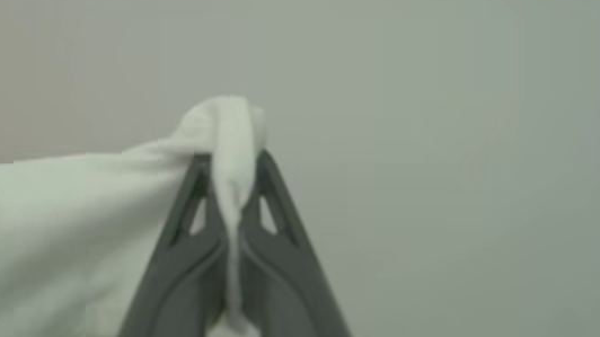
What's the distance to the surface at (384, 312) from the camera position in cm? Round it. Number only.
=> 39
So how far away from us is the surface at (280, 136) in this picture in cm? Round it. Number only.
=> 34
Depth reading at the surface at (321, 160) in cm? Round it. Number only.
=> 35
Tell me how far it is between the surface at (328, 168) and the surface at (384, 312). I need it in cm. Round it. Number only.
=> 11
Please give distance of the surface at (280, 136) from the surface at (565, 33). I need it in cm. Round it. Number only.
=> 18
Compared with the surface at (456, 236), is the surface at (206, 50) closer to the camera?
=> yes
